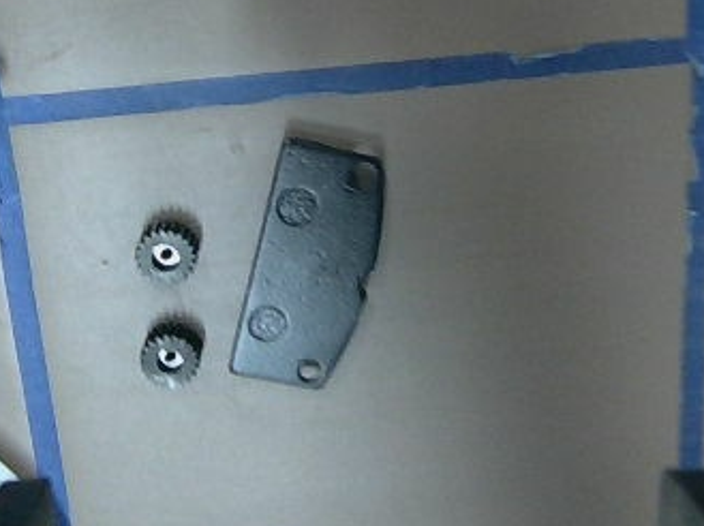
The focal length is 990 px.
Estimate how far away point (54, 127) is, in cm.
34.0
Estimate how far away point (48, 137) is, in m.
0.341
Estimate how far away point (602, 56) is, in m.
0.332
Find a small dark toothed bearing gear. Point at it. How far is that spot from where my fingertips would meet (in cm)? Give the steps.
Where the fingertips would meet: pixel (350, 496), depth ≈ 16.0 cm
Small dark toothed bearing gear: pixel (170, 244), depth ≈ 34.4 cm
Forward = object depth − fingertip depth = 34.4 − 16.0 = 18.4 cm
Right of the fingertips ≈ -4.8 cm
Down from the fingertips ≈ -2.1 cm
Straight-line distance = √(forward² + right² + down²) = √(18.4² + (-4.8)² + (-2.1)²) = 19.1 cm
